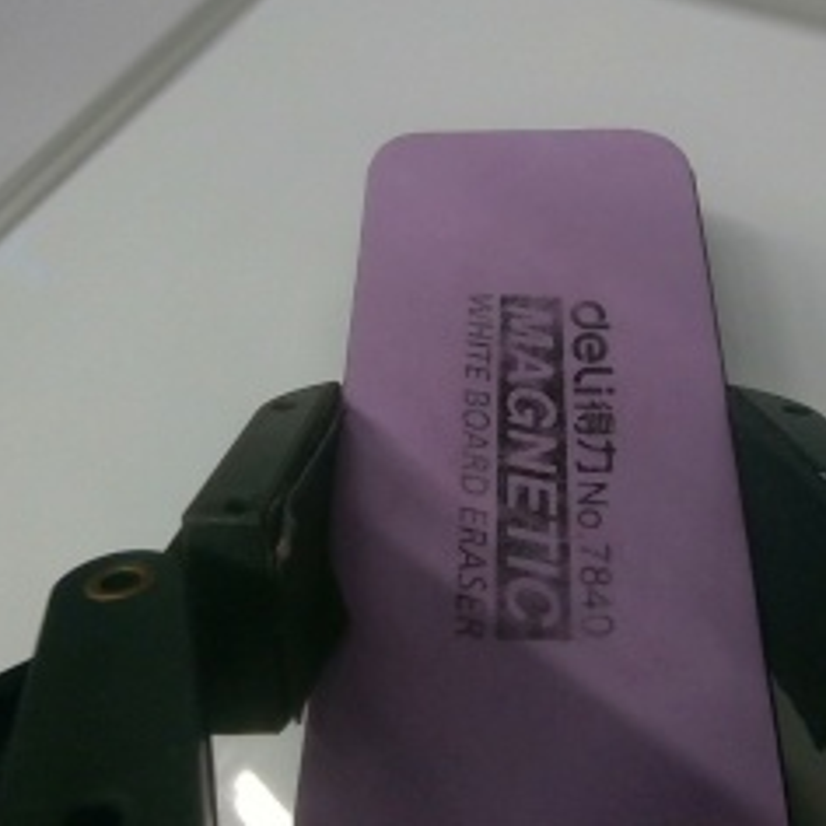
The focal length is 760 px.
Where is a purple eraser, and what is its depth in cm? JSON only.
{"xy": [544, 687], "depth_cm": 7.4}
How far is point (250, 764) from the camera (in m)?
0.106
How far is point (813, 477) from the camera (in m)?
0.071
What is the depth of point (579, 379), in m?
0.087
